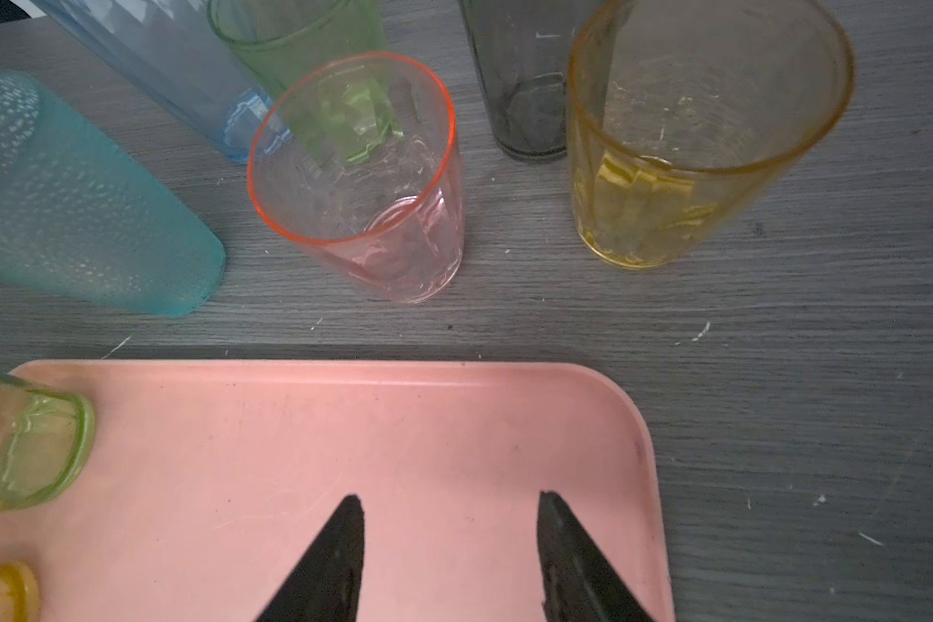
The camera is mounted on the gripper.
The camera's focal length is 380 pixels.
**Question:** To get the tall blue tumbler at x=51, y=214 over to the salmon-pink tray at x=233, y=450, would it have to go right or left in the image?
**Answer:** right

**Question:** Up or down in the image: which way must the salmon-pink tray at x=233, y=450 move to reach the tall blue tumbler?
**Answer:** up

